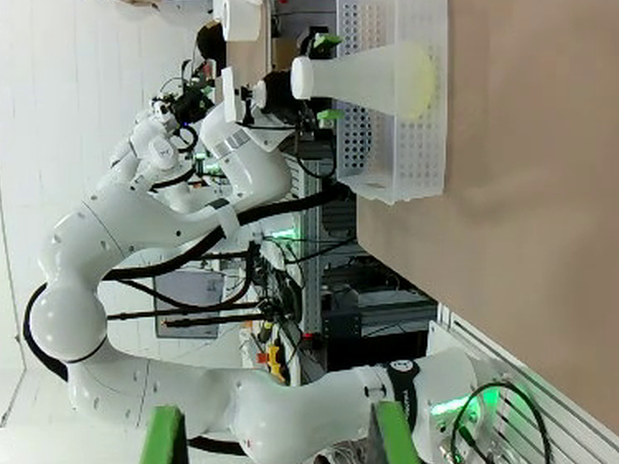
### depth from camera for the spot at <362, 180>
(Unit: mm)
Around 859 millimeters.

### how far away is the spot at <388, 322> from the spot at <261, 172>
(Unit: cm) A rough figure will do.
It comes to 148 centimeters.

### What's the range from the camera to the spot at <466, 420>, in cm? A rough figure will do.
Estimated at 89 centimeters.

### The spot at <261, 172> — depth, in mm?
Somewhere near 934 millimeters.

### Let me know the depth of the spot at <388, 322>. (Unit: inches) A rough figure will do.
Close to 90 inches.

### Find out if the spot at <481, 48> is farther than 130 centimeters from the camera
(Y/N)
N.

